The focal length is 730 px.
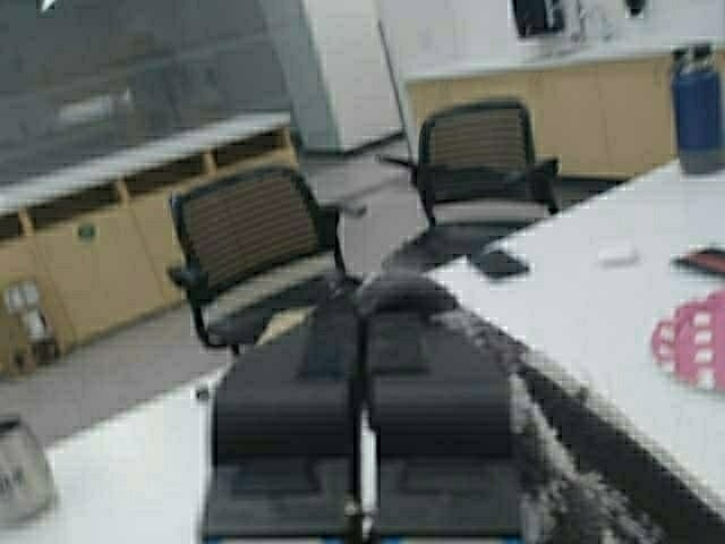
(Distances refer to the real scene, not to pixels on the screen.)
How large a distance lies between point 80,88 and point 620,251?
4080 millimetres

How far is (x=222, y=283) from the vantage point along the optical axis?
188.9cm

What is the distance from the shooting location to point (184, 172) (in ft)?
13.194

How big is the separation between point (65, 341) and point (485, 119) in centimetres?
257.2

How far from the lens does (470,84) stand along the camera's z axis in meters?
4.551

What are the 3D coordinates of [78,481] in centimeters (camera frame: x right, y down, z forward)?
(-34.0, 24.5, 78.5)

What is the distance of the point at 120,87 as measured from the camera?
4423mm

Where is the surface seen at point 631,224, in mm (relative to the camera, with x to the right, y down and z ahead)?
(372, -48, 1121)

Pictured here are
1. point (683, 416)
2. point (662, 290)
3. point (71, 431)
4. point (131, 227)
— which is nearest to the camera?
point (683, 416)

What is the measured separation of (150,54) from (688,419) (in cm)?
456.3

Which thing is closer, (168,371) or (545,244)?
(545,244)

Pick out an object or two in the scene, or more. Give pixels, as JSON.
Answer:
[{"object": "cloth", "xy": [566, 465]}]

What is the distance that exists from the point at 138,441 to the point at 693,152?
1.014 meters

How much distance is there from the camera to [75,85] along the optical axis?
4310 millimetres

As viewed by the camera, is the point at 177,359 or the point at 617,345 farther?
the point at 177,359

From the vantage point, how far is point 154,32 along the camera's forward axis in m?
4.599

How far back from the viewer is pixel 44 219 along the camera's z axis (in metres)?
3.665

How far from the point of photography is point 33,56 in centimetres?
422.9
